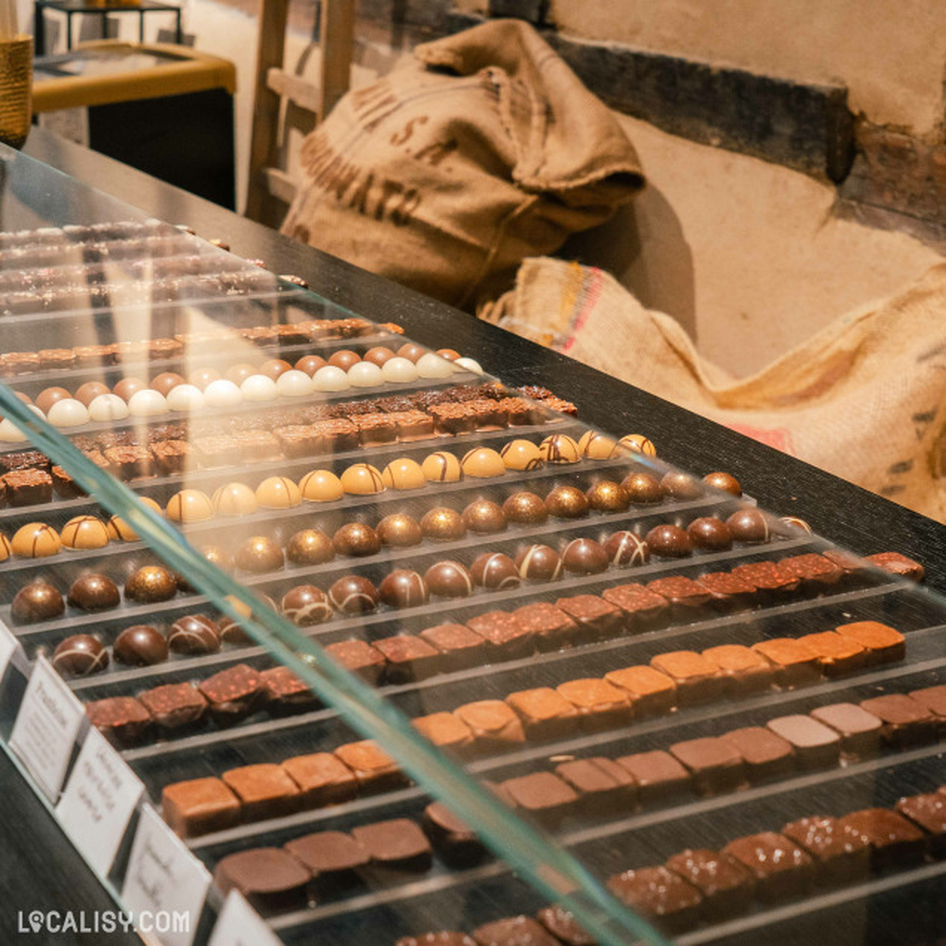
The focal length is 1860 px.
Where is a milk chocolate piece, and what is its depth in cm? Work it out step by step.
Position in the image: (774, 864)
Endpoints: (732, 841), (809, 887)
Apparent size = √((809 − 732)² + (887 − 841)²) = 90 px
Actual size ≈ 3.0 cm
Distance from the camera = focal length × actual size / apparent size = 1860 × 3.0 / 90 = 62.0 cm
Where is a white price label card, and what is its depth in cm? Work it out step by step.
Position in the image: (98, 802)
Endpoints: (95, 869), (97, 729)
Apparent size = √((97 − 95)² + (869 − 729)²) = 140 px
Actual size ≈ 5.5 cm
Distance from the camera = focal length × actual size / apparent size = 1860 × 5.5 / 140 = 73.1 cm
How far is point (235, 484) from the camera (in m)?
0.830
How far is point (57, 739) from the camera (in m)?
0.766
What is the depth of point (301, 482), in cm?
86.7
